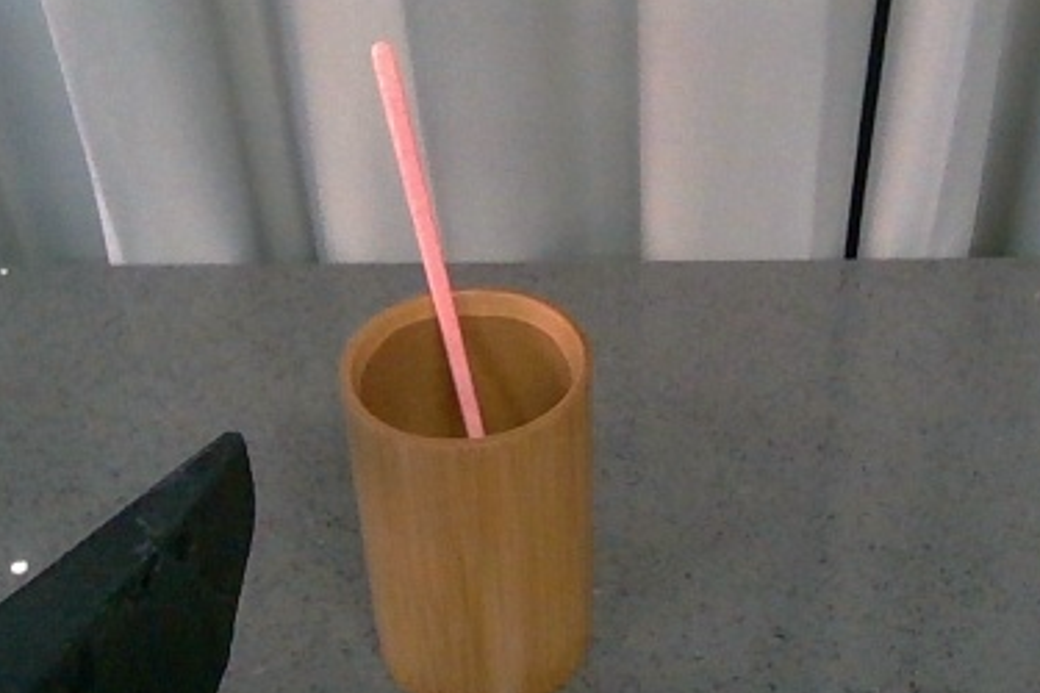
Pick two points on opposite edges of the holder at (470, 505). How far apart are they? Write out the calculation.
Real span ≈ 7.4 cm
Edge pixels: (357, 506), (588, 502)
Span in pixels = sqrt((588 - 357)^2 + (506 - 502)^2) = 231 px
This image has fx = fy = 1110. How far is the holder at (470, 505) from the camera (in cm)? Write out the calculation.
Depth = focal length * real span / span in pixels = 1110 * 7.4 / 231 = 35.6 cm
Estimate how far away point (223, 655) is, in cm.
9.2
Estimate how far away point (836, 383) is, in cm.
54.9
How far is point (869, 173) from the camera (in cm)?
64.3
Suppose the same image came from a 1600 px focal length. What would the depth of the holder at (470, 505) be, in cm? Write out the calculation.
Depth = focal length * real span / span in pixels = 1600 * 7.4 / 231 = 51.3 cm
